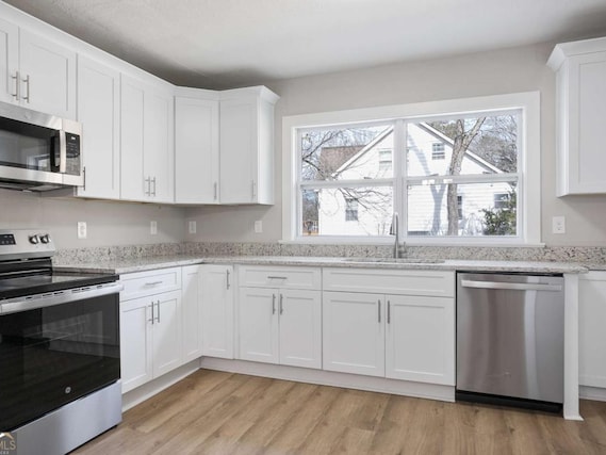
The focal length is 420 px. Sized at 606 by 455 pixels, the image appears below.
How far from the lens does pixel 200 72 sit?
3645 mm

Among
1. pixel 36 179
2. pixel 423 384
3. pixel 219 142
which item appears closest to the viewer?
pixel 36 179

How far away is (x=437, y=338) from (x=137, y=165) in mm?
2427

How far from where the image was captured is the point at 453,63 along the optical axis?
3.34 m

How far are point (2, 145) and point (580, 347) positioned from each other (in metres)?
3.55

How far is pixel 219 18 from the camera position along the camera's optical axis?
8.82 ft

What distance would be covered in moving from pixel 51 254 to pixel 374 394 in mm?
2318

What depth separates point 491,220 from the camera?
10.9 ft

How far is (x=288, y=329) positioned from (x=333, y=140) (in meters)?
1.71

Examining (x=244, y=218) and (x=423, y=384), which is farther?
(x=244, y=218)

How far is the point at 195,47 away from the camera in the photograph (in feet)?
10.3

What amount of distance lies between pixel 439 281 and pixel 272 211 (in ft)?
5.41

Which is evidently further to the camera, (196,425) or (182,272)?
(182,272)

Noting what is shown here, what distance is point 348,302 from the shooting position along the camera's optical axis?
2988 mm

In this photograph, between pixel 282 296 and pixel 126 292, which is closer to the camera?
pixel 126 292

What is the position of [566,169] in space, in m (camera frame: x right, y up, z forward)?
(1.77, 0.39, 2.89)

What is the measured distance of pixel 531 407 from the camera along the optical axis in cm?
264

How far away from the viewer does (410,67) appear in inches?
136

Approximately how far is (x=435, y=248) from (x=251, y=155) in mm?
1684

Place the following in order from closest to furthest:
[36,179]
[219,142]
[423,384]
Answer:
[36,179] < [423,384] < [219,142]

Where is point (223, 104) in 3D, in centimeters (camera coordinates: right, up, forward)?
(-69, 106, 363)

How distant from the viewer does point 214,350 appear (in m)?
3.31

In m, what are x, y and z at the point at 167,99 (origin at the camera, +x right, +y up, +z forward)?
(-1.10, 1.04, 3.39)
